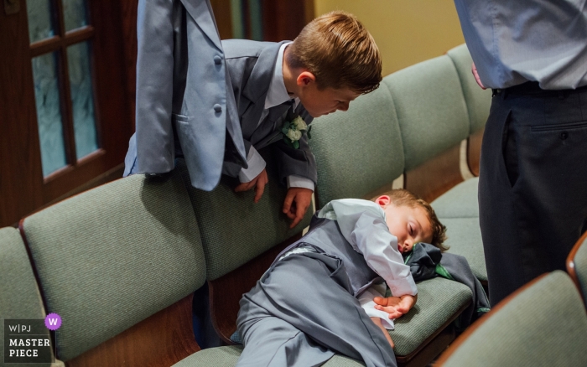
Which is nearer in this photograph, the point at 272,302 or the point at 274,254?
the point at 272,302

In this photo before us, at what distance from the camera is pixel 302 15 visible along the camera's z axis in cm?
456

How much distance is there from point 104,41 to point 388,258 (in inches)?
91.8

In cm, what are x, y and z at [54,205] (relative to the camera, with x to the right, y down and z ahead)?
(-59, 5, 163)

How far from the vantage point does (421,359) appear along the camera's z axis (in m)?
1.93

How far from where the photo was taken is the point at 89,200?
64.9 inches

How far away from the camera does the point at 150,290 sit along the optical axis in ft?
5.61

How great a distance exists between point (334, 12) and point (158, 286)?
0.88 metres

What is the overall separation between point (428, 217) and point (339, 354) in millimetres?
654

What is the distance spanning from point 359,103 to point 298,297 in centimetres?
103

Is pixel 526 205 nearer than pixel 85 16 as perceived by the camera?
Yes

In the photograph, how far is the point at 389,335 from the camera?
1.83m

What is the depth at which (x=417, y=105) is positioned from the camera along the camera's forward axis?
9.32 ft

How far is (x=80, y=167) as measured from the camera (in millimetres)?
3451

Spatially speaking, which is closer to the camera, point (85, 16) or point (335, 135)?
point (335, 135)

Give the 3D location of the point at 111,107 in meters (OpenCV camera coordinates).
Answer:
(-1.01, -0.42, 3.66)

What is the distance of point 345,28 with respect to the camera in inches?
68.7

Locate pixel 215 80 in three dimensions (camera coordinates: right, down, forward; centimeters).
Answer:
(-20, -26, 166)

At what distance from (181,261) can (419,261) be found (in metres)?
0.76

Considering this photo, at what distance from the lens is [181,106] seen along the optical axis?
68.1 inches

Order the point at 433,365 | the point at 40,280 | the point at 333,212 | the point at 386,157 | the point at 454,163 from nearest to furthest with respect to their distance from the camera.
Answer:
the point at 433,365 < the point at 40,280 < the point at 333,212 < the point at 386,157 < the point at 454,163

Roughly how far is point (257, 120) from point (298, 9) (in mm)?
2827

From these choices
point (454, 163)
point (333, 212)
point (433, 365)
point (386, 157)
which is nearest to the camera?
point (433, 365)
